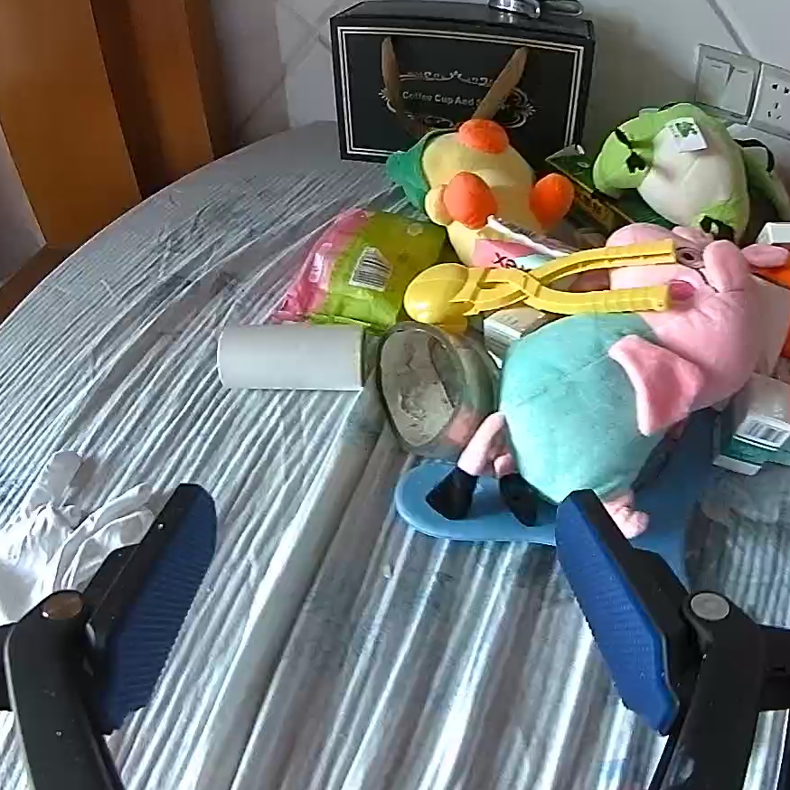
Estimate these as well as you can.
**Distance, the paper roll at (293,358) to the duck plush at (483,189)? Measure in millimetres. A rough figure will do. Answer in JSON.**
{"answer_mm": 185}

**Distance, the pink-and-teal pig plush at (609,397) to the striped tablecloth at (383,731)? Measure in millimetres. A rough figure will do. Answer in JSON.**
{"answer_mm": 204}

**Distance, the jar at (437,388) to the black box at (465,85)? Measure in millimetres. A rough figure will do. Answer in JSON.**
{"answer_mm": 350}

